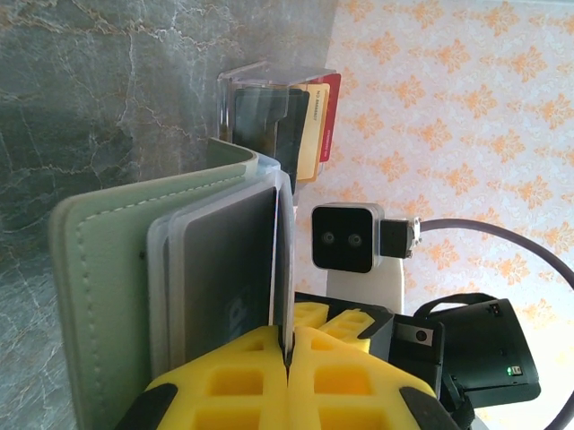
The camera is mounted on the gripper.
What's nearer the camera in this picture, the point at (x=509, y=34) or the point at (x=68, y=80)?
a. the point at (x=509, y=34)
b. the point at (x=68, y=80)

b.

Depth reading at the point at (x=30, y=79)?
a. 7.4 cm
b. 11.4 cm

b.

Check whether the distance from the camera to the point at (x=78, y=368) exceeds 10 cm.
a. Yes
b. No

b.

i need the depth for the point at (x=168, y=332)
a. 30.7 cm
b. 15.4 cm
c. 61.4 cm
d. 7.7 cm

d.

